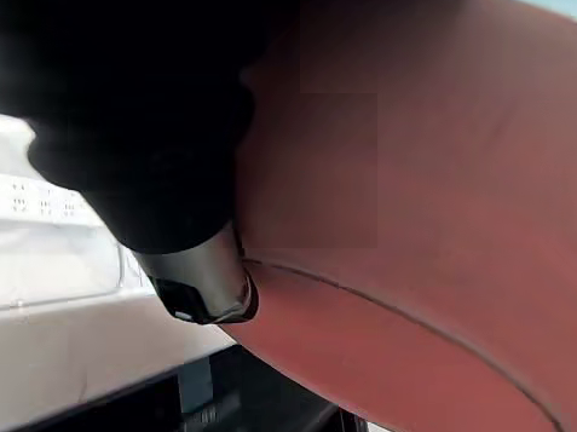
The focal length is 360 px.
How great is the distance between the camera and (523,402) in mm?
121

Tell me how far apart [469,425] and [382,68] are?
0.471 feet

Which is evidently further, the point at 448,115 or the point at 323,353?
the point at 323,353

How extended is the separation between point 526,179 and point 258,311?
0.289 feet

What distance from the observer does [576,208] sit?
6.3cm

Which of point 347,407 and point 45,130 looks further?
point 347,407

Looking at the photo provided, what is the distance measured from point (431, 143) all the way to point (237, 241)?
0.145ft

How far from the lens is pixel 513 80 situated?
65mm

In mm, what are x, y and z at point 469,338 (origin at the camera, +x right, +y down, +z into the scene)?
(42, 29, 83)

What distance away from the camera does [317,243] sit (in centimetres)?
9.7

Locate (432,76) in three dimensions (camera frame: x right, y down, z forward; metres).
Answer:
(0.025, -0.024, 0.065)

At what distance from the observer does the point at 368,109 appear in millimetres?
67

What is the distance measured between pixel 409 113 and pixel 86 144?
5.3cm

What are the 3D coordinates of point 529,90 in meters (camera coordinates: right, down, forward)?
(0.041, -0.021, 0.064)

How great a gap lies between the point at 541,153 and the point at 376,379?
0.353 feet

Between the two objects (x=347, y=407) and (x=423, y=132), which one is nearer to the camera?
(x=423, y=132)

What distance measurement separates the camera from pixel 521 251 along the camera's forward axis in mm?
70

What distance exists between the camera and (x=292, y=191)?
80mm

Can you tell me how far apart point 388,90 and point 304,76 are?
0.049ft

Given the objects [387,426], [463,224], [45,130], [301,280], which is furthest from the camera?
[387,426]

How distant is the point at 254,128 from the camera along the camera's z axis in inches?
2.87

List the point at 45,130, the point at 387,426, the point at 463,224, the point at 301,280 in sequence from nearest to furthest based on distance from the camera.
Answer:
1. the point at 45,130
2. the point at 463,224
3. the point at 301,280
4. the point at 387,426

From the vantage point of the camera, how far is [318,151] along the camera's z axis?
0.07m
